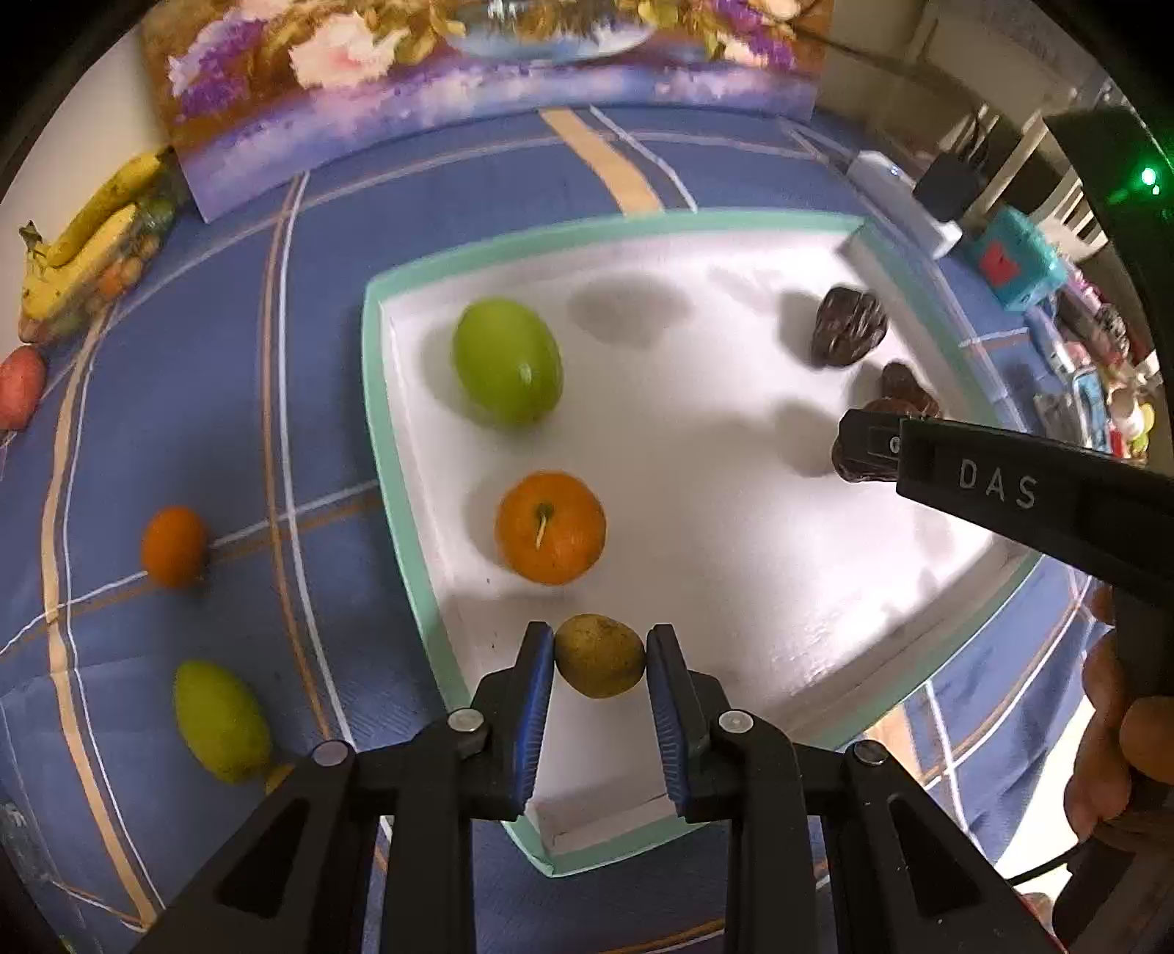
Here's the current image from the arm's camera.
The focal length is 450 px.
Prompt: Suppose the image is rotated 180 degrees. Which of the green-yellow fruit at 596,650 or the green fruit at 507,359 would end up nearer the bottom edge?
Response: the green fruit

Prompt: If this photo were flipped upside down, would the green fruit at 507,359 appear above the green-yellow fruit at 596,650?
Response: no

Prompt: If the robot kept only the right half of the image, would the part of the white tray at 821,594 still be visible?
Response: yes

